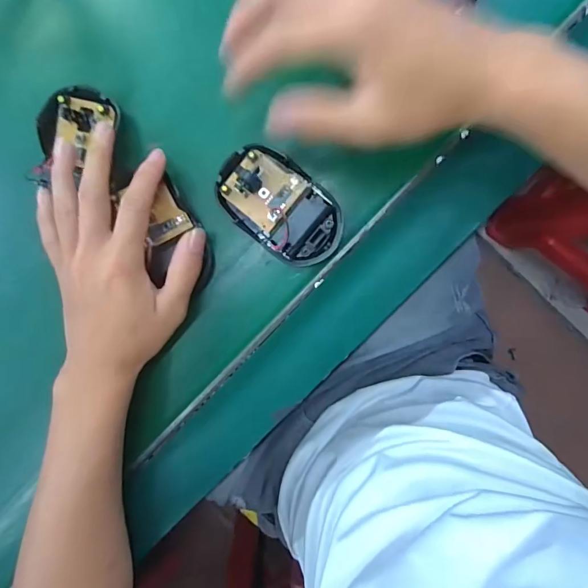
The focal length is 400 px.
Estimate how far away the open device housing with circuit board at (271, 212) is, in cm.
28.5
